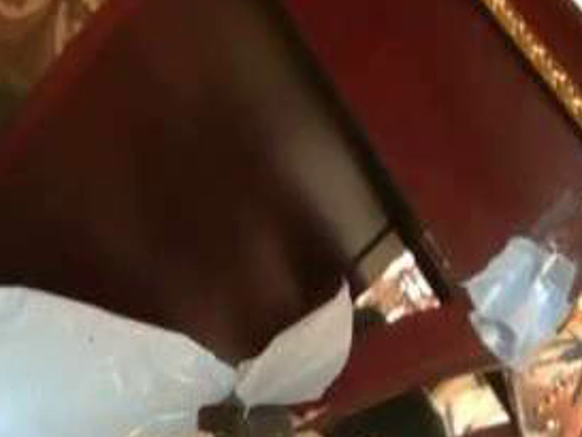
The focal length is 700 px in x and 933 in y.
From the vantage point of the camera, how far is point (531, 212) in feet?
1.845

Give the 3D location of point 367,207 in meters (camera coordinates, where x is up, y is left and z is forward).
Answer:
(0.017, -0.147, 1.408)

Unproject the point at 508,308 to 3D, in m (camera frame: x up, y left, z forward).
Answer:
(-0.049, -0.158, 0.534)

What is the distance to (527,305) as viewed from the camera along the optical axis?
529mm

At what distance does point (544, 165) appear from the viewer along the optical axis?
1.854ft

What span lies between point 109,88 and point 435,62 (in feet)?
1.123

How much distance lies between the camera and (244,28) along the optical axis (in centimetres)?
80.9

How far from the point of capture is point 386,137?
0.607 metres

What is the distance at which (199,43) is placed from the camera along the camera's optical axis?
0.781 meters

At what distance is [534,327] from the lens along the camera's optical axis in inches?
20.76

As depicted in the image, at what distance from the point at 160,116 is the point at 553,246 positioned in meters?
0.447

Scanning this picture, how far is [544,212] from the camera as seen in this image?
559 millimetres

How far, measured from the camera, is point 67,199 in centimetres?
77.6

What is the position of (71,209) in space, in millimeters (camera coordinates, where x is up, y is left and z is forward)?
(8, 256, 782)
